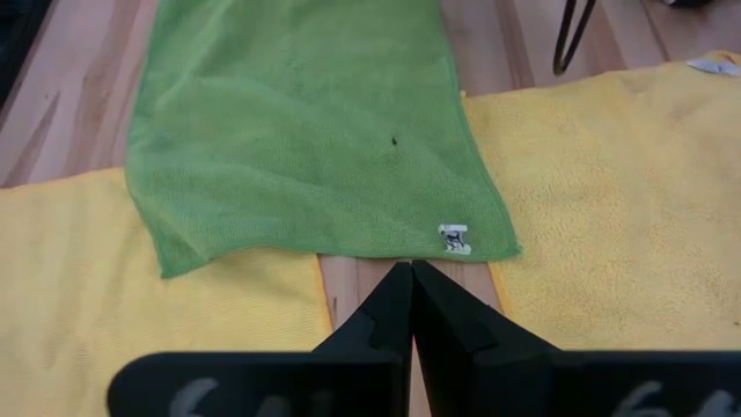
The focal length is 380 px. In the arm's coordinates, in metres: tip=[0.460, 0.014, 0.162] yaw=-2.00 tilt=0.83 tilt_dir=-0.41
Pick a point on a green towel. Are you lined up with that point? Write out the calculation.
Green towel: pixel (302, 148)
Where the gripper would land if it went straight down: (395, 350)
Error right in the picture ≈ -0.072 m
Error up in the picture ≈ 0.153 m
Picture right, in the arm's axes = (cos(yaw), sin(yaw)) = (cos(-2.00), sin(-2.00)) = (-0.416, -0.909)
Picture up, in the arm's axes = (-sin(yaw), cos(yaw)) = (0.909, -0.416)
Move = error right × picture right + error up × picture up = -0.072 × (-0.416, -0.909) + 0.153 × (0.909, -0.416) = (0.169, 0.002) m
Target = tip + move = (0.460, 0.014) + (0.169, 0.002) = (0.629, 0.016) m
Length of the move = √(0.169² + 0.002²) = 0.169 m
Lined up (within 0.02 m)? 0.169 ≥ 0.02, so no
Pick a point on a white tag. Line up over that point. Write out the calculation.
White tag: pixel (452, 231)
Where the gripper would land if it went straight down: (395, 350)
Error right in the picture ≈ 0.043 m
Error up in the picture ≈ 0.081 m
Picture right, in the arm's axes = (cos(yaw), sin(yaw)) = (cos(-2.00), sin(-2.00)) = (-0.416, -0.909)
Picture up, in the arm's axes = (-sin(yaw), cos(yaw)) = (0.909, -0.416)
Move = error right × picture right + error up × picture up = 0.043 × (-0.416, -0.909) + 0.081 × (0.909, -0.416) = (0.056, -0.073) m
Target = tip + move = (0.460, 0.014) + (0.056, -0.073) = (0.516, -0.059) m
Length of the move = √(0.056² + (-0.073)²) = 0.092 m
Lined up already (within 0.02 m)? 0.092 ≥ 0.02, so no
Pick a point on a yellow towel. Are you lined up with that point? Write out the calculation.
Yellow towel: pixel (94, 313)
Where the gripper would land if it went straight down: (395, 350)
Error right in the picture ≈ -0.214 m
Error up in the picture ≈ 0.024 m
Picture right, in the arm's axes = (cos(yaw), sin(yaw)) = (cos(-2.00), sin(-2.00)) = (-0.416, -0.909)
Picture up, in the arm's axes = (-sin(yaw), cos(yaw)) = (0.909, -0.416)
Move = error right × picture right + error up × picture up = -0.214 × (-0.416, -0.909) + 0.024 × (0.909, -0.416) = (0.111, 0.185) m
Target = tip + move = (0.460, 0.014) + (0.111, 0.185) = (0.571, 0.199) m
Length of the move = √(0.111² + 0.185²) = 0.216 m
Lined up (within 0.02 m)? 0.216 ≥ 0.02, so no
